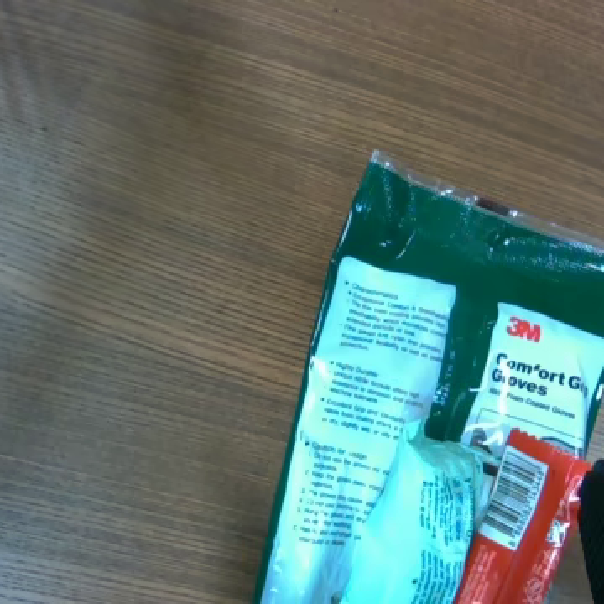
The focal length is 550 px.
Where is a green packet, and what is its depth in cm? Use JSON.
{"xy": [468, 329], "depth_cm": 22.9}
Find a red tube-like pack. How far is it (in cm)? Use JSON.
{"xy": [532, 514], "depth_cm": 18.6}
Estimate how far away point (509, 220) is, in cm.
24.7
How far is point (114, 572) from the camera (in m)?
0.213
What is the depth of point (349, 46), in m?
0.252
